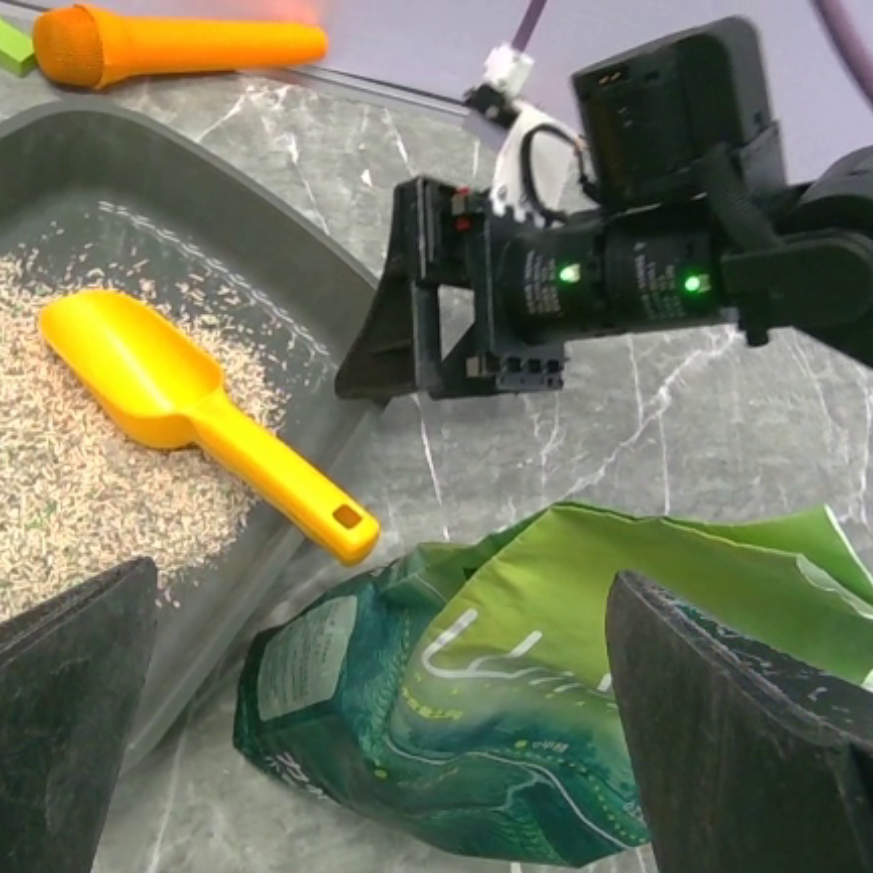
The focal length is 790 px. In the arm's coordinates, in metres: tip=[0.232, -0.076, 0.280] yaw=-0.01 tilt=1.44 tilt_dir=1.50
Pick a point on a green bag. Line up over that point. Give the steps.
Green bag: at (438, 700)
Spot straight below the gripper: (157, 804)
Gap right in the image ~ 0.066 m
Gap up in the image ~ 0.015 m
Image right, in the arm's axes = (cos(yaw), sin(yaw)) = (cos(-0.01), sin(-0.01)) = (1.000, -0.010)
Image up, in the arm's axes = (-sin(yaw), cos(yaw)) = (0.010, 1.000)
Move = gap right * image right + gap up * image up = 0.066 * (1.000, -0.010) + 0.015 * (0.010, 1.000) = (0.066, 0.014) m
New position = tip + move = (0.232, -0.076) + (0.066, 0.014) = (0.298, -0.062) m
Length of the move = sqrt(0.066**2 + 0.014**2) = 0.067 m
Lined up before the move (within 0.02 m)? 0.067 >= 0.02, so no
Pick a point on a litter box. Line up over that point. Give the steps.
Litter box: at (65, 182)
Spot straight below the gripper: (157, 804)
Gap right in the image ~ -0.118 m
Gap up in the image ~ 0.342 m
Image right, in the arm's axes = (cos(yaw), sin(yaw)) = (cos(-0.01), sin(-0.01)) = (1.000, -0.010)
Image up, in the arm's axes = (-sin(yaw), cos(yaw)) = (0.010, 1.000)
Move = gap right * image right + gap up * image up = -0.118 * (1.000, -0.010) + 0.342 * (0.010, 1.000) = (-0.115, 0.343) m
New position = tip + move = (0.232, -0.076) + (-0.115, 0.343) = (0.117, 0.267) m
Length of the move = sqrt((-0.115)**2 + 0.343**2) = 0.362 m
Lined up before the move (within 0.02 m)? 0.362 >= 0.02, so no
